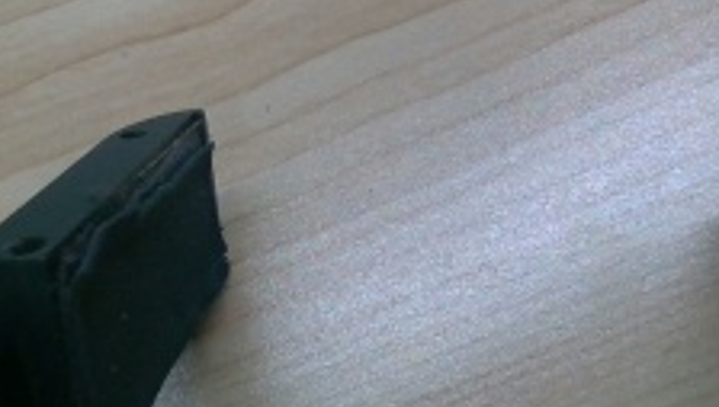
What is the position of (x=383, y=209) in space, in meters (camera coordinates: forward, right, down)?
(0.109, 0.004, 0.001)

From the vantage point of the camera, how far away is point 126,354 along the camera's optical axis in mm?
78

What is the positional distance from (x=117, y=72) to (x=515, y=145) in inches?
2.68

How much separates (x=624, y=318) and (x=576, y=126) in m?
0.032

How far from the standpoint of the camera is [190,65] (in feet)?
0.400

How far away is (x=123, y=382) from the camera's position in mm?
77

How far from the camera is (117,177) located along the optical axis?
8.0 centimetres

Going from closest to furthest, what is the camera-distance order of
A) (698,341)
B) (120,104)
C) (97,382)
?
(97,382), (698,341), (120,104)

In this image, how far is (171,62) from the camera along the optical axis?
12.2cm

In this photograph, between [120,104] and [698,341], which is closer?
[698,341]

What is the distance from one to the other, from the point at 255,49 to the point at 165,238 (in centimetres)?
4.8

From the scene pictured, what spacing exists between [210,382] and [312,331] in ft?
0.051

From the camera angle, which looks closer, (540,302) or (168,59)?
(540,302)

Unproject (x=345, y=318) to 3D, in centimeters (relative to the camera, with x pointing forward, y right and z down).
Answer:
(10.4, -0.2, 1.7)

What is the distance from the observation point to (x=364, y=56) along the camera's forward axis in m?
0.119

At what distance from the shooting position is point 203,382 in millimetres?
103

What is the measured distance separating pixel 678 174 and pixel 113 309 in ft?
0.272

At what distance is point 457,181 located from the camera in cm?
10.9

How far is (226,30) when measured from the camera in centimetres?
12.4

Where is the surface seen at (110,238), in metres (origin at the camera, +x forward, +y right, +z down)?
(0.074, -0.025, 0.003)

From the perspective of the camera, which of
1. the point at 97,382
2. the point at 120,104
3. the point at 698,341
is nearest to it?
the point at 97,382

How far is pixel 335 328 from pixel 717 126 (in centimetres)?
6.9

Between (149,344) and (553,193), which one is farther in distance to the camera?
(553,193)
